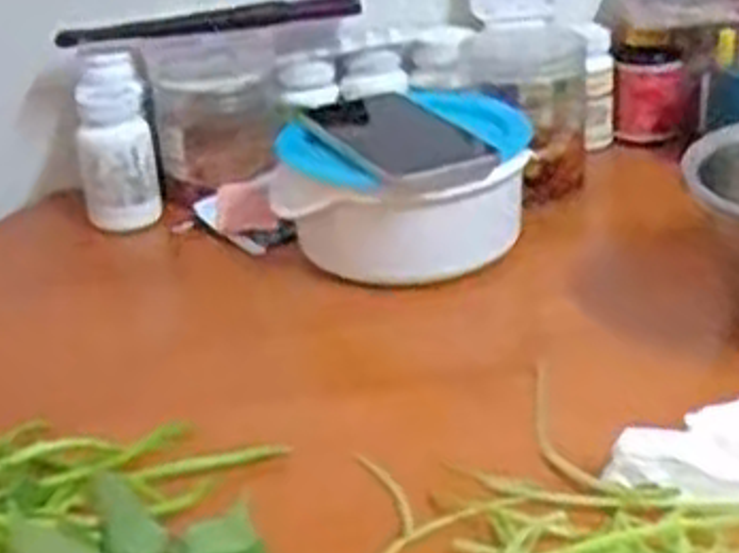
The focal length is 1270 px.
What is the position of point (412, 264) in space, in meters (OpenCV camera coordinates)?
(0.026, -0.007, 0.791)

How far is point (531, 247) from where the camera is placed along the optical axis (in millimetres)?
850

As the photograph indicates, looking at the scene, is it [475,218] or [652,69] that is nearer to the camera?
[475,218]

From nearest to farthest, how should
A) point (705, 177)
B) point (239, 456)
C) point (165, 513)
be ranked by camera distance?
1. point (165, 513)
2. point (239, 456)
3. point (705, 177)

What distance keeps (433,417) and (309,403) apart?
0.068 meters

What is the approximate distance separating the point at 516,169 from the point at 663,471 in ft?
0.920

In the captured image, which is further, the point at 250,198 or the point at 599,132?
the point at 599,132

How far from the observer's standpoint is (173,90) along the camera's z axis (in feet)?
2.937

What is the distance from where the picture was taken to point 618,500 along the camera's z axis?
0.528 meters

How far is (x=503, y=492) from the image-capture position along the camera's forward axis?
0.556m

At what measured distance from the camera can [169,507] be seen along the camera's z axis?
53.2 centimetres

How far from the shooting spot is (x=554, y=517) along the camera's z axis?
0.519 meters

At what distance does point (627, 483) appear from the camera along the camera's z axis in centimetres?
54.1

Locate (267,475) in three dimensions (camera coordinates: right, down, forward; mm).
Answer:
(-46, 90, 571)

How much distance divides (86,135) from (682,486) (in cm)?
49.0

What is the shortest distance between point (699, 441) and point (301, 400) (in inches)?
8.79

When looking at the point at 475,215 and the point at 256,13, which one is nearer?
the point at 475,215

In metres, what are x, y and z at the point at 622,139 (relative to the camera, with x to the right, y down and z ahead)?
(0.192, -0.103, 0.976)

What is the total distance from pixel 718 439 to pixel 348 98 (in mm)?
476

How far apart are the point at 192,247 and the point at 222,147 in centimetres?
9.8

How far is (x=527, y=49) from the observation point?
94.3 centimetres

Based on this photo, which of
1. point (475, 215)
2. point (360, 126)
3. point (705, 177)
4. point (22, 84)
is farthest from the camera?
point (22, 84)

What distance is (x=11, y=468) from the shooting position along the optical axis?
0.560m
